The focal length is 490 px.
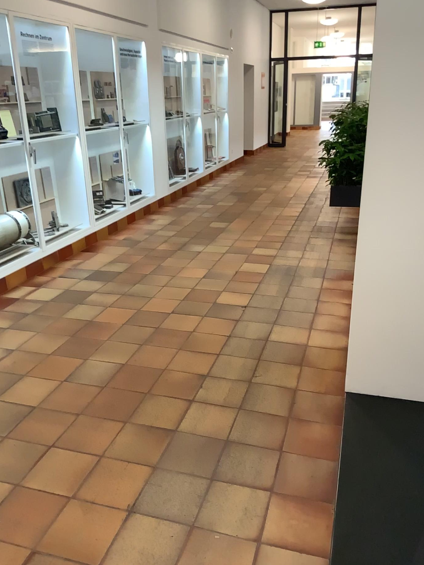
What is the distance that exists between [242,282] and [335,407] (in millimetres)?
1739

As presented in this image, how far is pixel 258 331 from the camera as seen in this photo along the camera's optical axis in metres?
3.24

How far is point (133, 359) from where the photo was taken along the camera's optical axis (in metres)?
2.93

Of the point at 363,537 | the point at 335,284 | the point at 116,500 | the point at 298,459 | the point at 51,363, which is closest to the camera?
the point at 363,537

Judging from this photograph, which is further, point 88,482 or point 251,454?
point 251,454

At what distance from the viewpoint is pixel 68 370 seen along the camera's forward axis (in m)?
2.83

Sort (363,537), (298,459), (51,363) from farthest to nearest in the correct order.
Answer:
1. (51,363)
2. (298,459)
3. (363,537)

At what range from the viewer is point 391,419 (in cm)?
236

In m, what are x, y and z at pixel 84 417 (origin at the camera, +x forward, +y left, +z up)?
(2.42, 0.62, -0.66)

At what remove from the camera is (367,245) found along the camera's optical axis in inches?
90.2

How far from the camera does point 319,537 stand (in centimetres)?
176

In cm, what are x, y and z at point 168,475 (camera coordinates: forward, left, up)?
(205, 18, -79)

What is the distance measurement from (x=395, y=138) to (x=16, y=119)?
3417 millimetres

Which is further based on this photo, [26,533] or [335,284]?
[335,284]

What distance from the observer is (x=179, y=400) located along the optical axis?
254 centimetres

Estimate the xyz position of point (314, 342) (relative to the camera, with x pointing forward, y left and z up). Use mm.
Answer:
(3090, -638, -376)

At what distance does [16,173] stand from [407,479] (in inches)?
159

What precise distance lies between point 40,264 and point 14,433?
2.46 metres

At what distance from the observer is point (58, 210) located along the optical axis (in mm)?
4973

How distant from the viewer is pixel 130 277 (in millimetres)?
4222

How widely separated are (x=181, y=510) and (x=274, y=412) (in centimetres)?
73

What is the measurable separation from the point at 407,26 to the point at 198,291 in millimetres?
2397

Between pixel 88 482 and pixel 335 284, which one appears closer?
pixel 88 482
